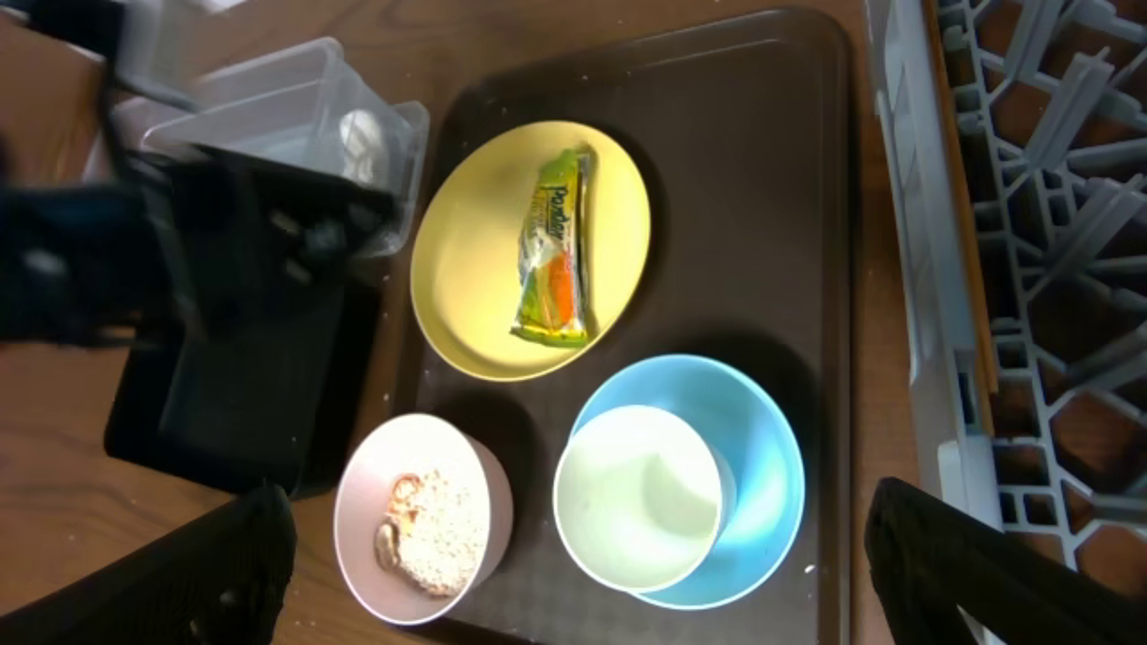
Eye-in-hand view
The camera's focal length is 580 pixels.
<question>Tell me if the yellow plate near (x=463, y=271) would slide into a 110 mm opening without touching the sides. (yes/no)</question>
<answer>No.</answer>
